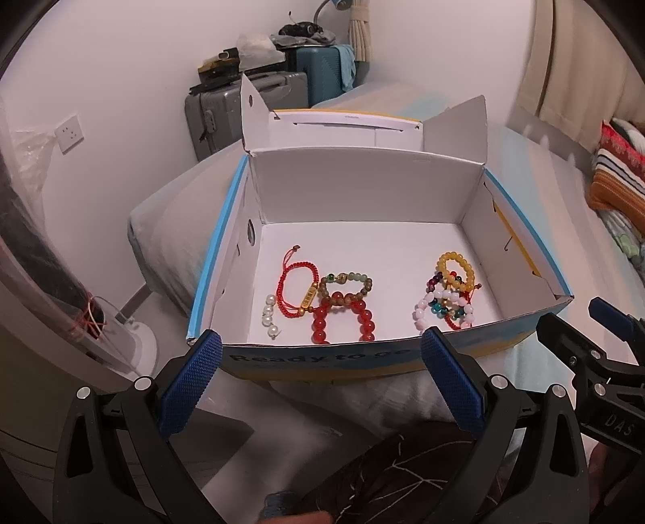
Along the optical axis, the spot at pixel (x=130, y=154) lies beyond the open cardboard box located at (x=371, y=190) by 26.9 centimeters.
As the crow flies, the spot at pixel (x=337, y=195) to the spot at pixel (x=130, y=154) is 77.2 centimeters.
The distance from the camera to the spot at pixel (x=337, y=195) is 32.8 centimeters.
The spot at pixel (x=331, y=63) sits 83.7 centimeters from the camera.
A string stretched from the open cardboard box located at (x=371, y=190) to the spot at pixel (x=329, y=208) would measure 6.5 centimeters.
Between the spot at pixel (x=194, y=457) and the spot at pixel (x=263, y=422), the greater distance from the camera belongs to the spot at pixel (x=263, y=422).
